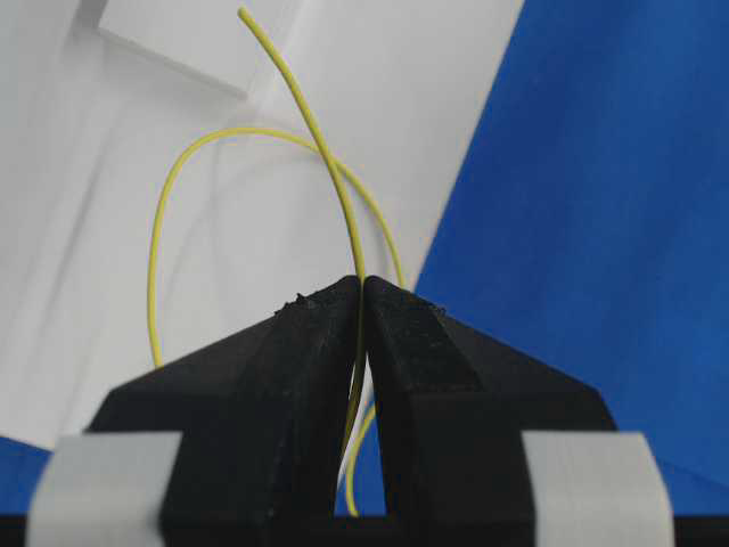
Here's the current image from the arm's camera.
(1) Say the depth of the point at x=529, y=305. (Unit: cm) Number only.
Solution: 31.2
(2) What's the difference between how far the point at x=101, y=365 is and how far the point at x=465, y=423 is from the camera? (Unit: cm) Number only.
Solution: 19.7
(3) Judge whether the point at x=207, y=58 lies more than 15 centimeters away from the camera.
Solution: yep
